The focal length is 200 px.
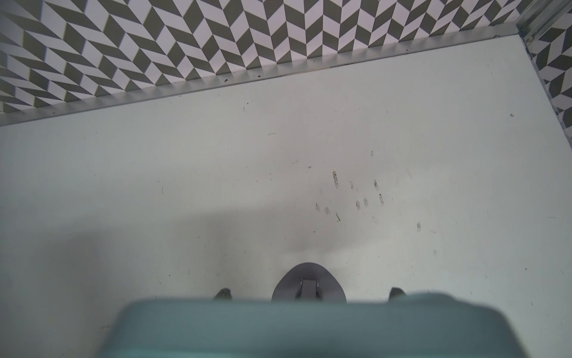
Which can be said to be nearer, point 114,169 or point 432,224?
point 432,224

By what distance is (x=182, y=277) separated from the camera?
0.244m

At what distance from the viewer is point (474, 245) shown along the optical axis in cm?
23.2

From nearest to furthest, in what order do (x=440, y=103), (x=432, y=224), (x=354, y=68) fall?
(x=432, y=224), (x=440, y=103), (x=354, y=68)

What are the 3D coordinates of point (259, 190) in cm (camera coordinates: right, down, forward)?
(-5.9, 0.3, 26.4)

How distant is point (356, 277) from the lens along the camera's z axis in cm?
23.2

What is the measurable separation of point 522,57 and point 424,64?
13.8cm

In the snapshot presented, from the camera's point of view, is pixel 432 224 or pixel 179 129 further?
pixel 179 129

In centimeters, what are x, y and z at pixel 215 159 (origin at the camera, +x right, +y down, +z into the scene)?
(-12.4, -3.8, 28.0)

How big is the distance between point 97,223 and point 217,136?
191 mm

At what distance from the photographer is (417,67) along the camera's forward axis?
29.6 cm

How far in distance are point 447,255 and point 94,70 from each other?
49.7cm

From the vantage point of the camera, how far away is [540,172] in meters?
0.247

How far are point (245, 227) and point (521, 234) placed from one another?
0.327 m

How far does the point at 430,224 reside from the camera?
24.1cm

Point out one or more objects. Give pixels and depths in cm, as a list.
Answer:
- pale matte tabletop [191,236]: 25.5 cm

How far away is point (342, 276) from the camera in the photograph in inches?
9.18

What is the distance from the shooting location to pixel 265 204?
0.259 meters
